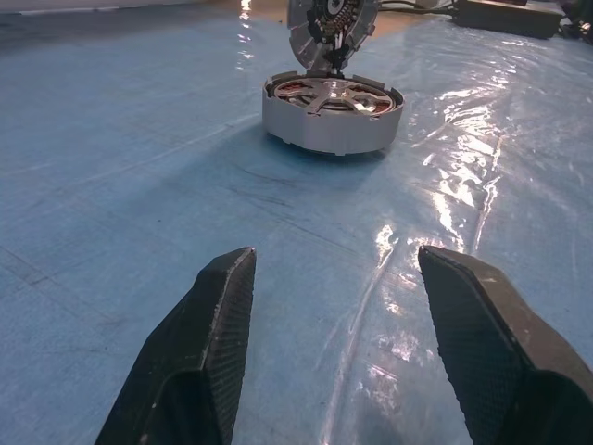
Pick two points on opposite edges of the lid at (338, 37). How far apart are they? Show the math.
True size ≈ 5.1 cm
Opposite edges: (290, 37), (365, 37)
Size in pixels = 365 - 290 = 75 px
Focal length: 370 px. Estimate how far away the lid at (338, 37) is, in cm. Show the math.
Distance = focal length * true size / size in pixels = 370 * 5.1 / 75 = 25.2 cm
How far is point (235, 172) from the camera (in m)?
0.207
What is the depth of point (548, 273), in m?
0.160
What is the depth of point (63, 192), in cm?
17.7
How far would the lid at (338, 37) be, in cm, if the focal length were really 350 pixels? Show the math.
Distance = focal length * true size / size in pixels = 350 * 5.1 / 75 = 23.8 cm
